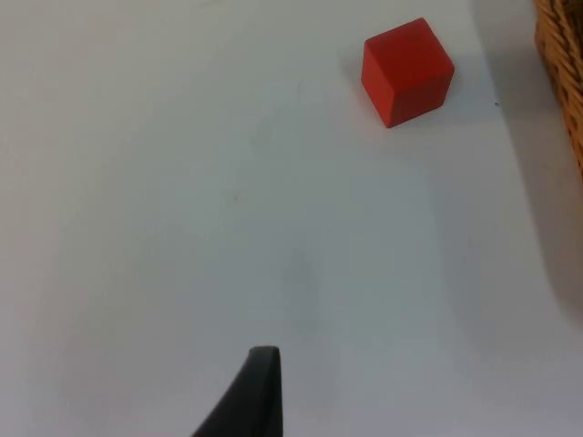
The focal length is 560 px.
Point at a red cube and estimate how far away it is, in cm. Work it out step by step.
Pixel: (407, 68)
Edges: (390, 31), (424, 113)
Size in pixels = √((424 − 390)² + (113 − 31)²) = 89 px
Physical size ≈ 6.5 cm
Distance = focal length × physical size ÷ size in pixels = 560 × 6.5 ÷ 89 = 40.9 cm
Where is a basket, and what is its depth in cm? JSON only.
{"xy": [559, 25], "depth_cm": 37.9}
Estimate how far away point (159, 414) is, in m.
0.361
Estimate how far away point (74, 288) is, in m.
0.396
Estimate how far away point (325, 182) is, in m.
0.415
